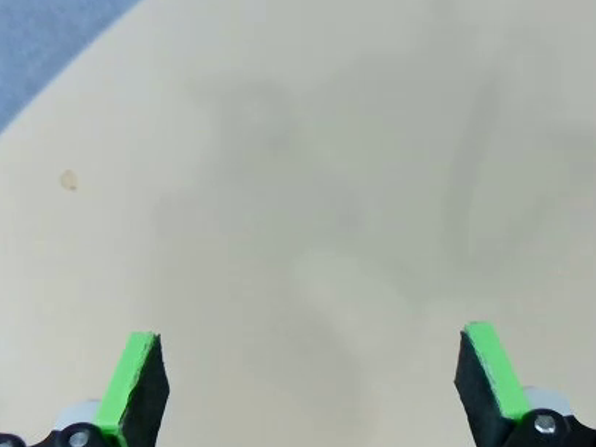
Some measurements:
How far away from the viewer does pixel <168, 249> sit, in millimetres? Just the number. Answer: 440
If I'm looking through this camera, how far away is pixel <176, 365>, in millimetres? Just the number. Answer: 426
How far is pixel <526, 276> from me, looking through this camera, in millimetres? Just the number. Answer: 396
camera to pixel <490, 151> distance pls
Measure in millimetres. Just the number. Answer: 414
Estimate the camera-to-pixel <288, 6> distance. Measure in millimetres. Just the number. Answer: 457
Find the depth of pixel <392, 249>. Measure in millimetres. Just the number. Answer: 415
